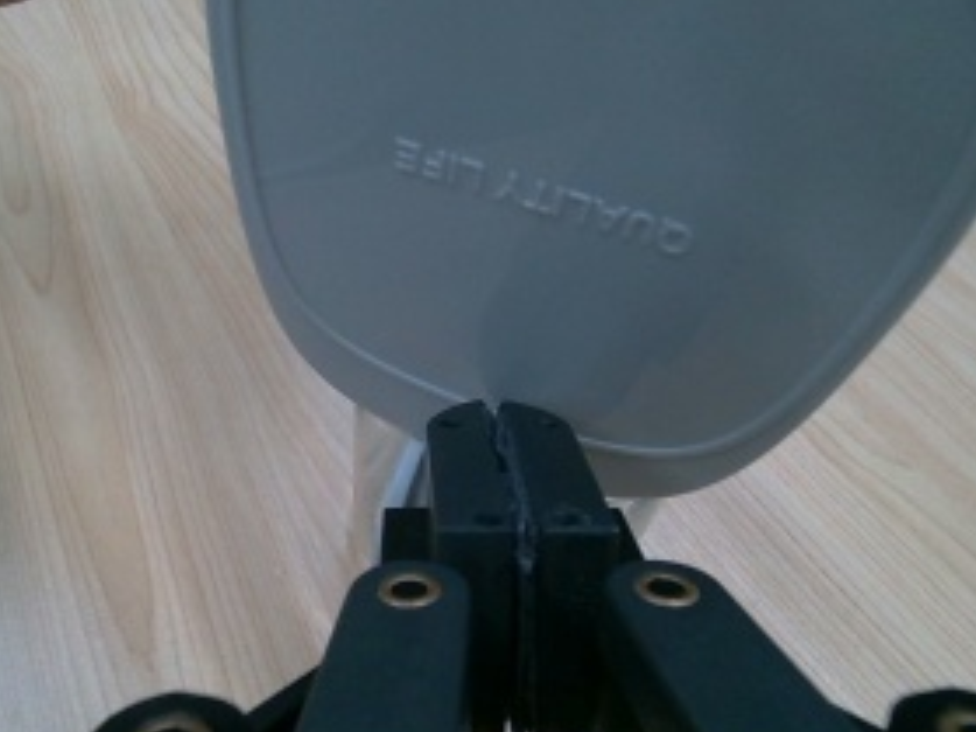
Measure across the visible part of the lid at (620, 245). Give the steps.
Real size ≈ 7.9 cm
Opposite edges: (253, 245), (949, 245)
Apparent size = 949 - 253 = 696 px
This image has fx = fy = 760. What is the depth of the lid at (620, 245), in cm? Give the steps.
Depth = focal length · real size / apparent size = 760 · 7.9 / 696 = 8.6 cm
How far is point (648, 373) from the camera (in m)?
0.093
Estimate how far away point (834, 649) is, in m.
0.205
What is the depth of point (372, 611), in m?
0.068
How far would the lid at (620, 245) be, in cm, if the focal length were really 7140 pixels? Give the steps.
Depth = focal length · real size / apparent size = 7140 · 7.9 / 696 = 81.0 cm
